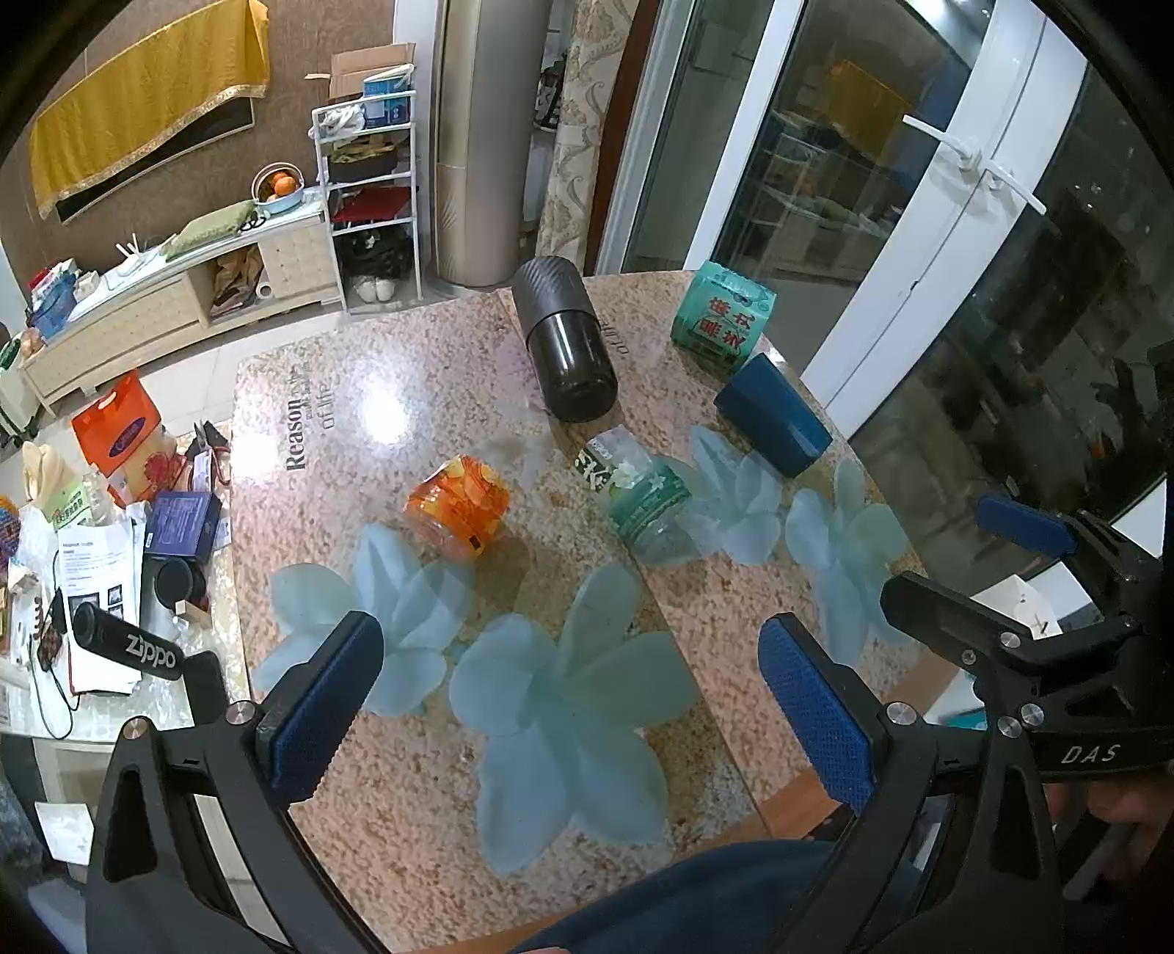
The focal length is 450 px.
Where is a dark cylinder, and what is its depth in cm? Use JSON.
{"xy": [556, 316], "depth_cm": 39.6}
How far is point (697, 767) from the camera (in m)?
0.283
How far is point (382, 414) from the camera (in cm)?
39.7
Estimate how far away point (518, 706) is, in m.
0.291
